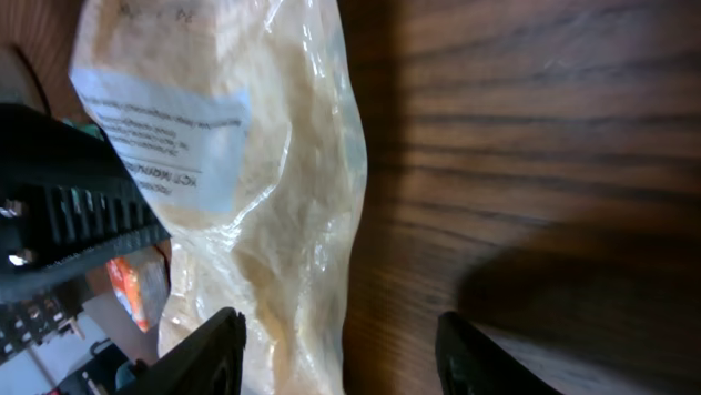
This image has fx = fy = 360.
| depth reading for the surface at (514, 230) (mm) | 80 |
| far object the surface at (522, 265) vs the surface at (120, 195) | surface at (120, 195) |
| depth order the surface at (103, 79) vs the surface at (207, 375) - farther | surface at (103, 79) |
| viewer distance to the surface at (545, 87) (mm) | 65 |
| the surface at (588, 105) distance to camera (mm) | 62 |
